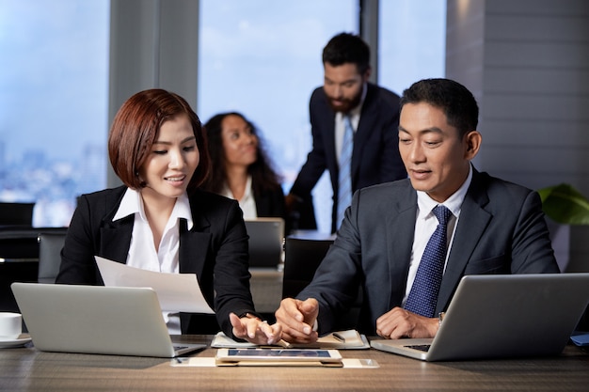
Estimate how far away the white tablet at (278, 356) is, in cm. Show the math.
Edge pixels: (215, 356), (342, 356)
Physical size ≈ 25.7 cm
Apparent size = 342 − 215 = 127 px
Focal length ≈ 840 px
Distance = focal length × physical size ÷ apparent size = 840 × 25.7 ÷ 127 = 170.0 cm
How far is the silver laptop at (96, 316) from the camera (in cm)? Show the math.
Edge pixels: (31, 339), (205, 346)
Physical size ≈ 34.7 cm
Apparent size = √((205 − 31)² + (346 − 339)²) = 174 px
Distance = focal length × physical size ÷ apparent size = 840 × 34.7 ÷ 174 = 167.5 cm
